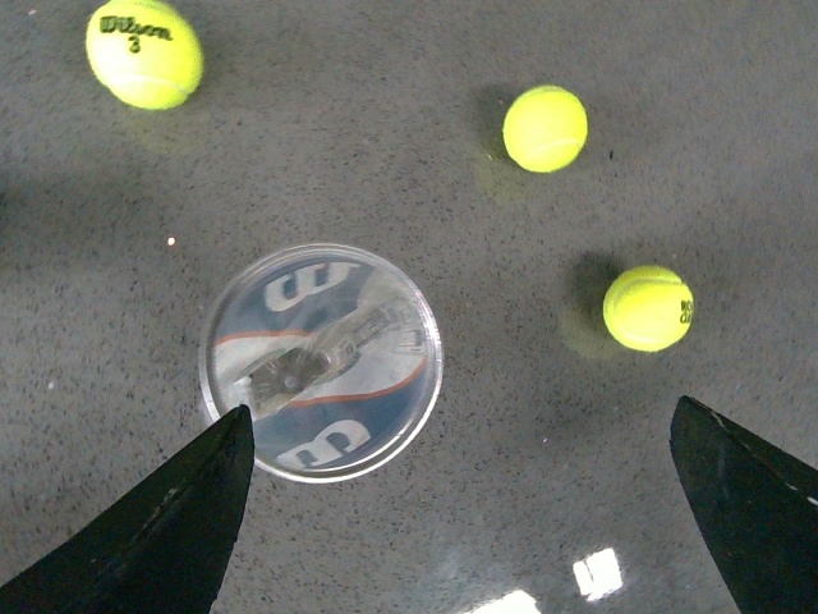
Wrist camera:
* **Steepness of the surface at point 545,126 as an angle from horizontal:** 30 degrees
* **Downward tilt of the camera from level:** 70 degrees
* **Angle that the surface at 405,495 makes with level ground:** 0 degrees
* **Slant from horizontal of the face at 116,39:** 26 degrees
